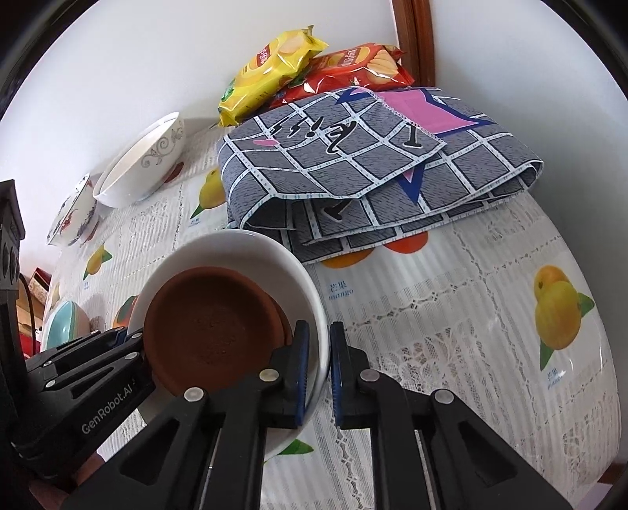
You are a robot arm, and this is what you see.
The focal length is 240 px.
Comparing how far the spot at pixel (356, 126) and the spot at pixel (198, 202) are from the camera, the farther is the spot at pixel (198, 202).
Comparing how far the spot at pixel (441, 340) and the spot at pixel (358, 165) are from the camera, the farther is the spot at pixel (358, 165).
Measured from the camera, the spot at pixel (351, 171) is 169 mm away.
